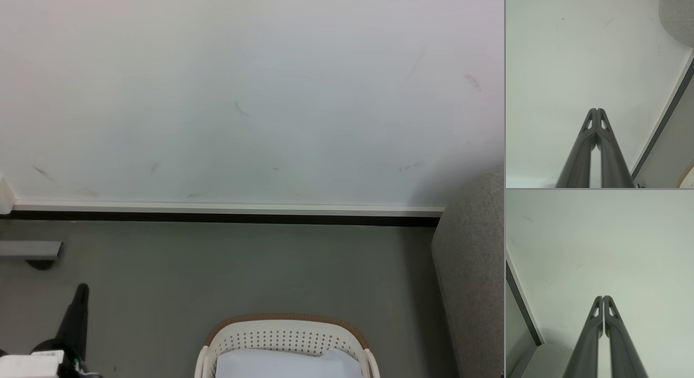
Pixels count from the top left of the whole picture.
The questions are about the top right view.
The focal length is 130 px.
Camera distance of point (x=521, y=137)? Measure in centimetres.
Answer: Roughly 69.7 cm.
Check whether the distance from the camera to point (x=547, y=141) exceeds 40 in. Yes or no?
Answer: No.
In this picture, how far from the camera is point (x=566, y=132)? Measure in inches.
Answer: It's about 27.8 in away.
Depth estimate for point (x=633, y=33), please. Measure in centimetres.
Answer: That's 50.6 cm.
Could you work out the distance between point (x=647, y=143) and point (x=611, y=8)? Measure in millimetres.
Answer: Estimated: 738 mm.
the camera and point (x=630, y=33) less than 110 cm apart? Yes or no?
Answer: Yes.
